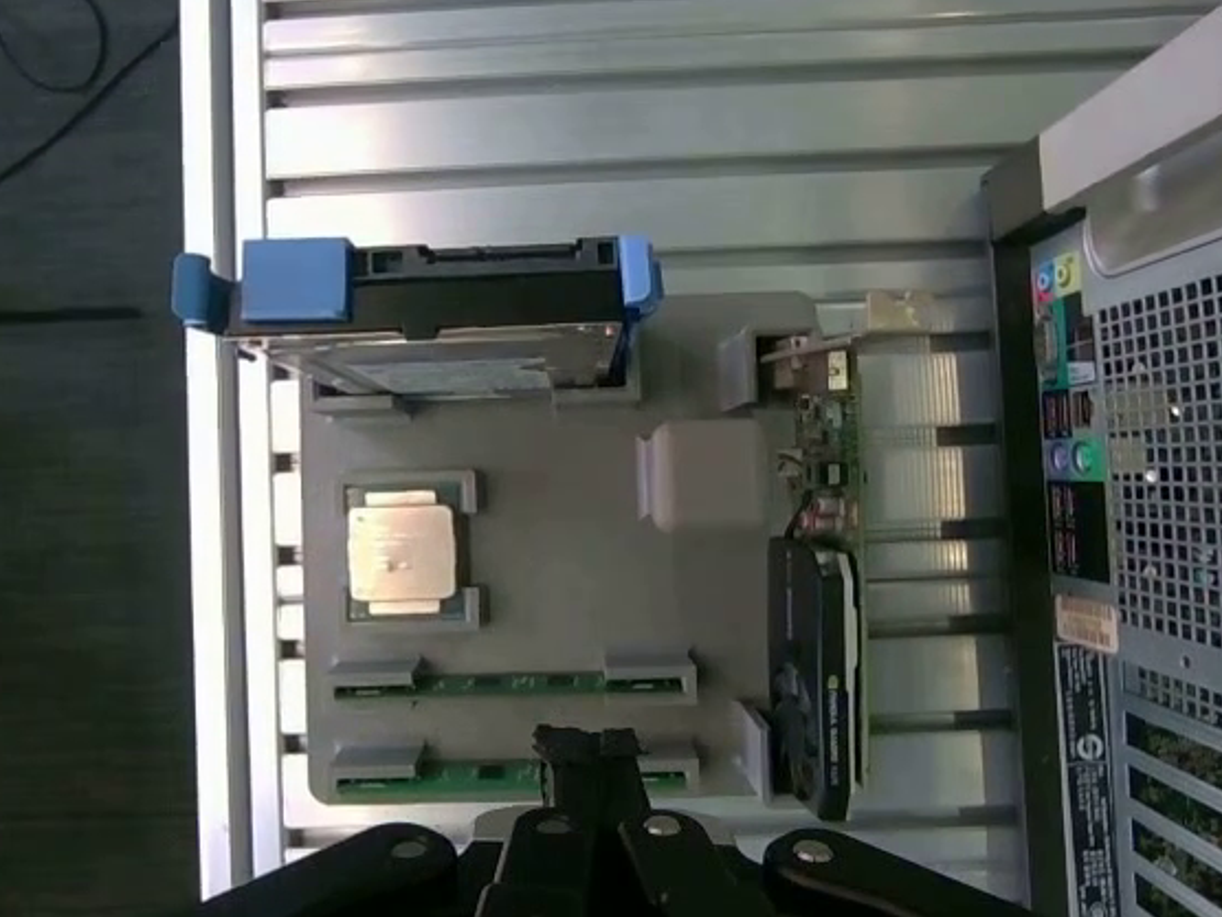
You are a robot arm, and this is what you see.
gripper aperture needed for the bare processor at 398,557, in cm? 4.4
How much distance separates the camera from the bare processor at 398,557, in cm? 34.7
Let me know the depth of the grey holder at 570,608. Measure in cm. 35.6
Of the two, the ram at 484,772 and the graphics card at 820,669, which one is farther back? ram
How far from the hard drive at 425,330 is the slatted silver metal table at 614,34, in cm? 23.0
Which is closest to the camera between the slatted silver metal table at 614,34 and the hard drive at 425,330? hard drive
